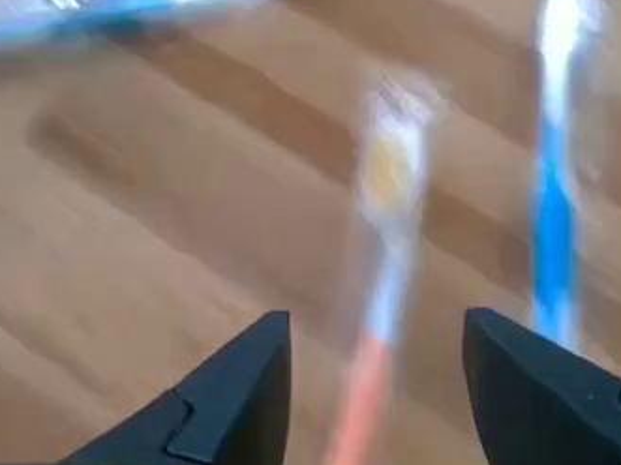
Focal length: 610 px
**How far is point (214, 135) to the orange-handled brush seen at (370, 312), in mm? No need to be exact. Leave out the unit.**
70

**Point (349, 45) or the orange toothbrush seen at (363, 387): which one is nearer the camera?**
orange toothbrush seen at (363, 387)

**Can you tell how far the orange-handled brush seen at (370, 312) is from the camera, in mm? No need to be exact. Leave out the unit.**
169

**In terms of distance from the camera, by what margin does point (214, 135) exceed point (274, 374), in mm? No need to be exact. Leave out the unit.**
98

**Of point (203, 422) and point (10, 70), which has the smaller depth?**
point (203, 422)

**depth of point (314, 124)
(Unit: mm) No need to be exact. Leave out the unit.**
183

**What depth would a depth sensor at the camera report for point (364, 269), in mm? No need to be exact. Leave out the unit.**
172

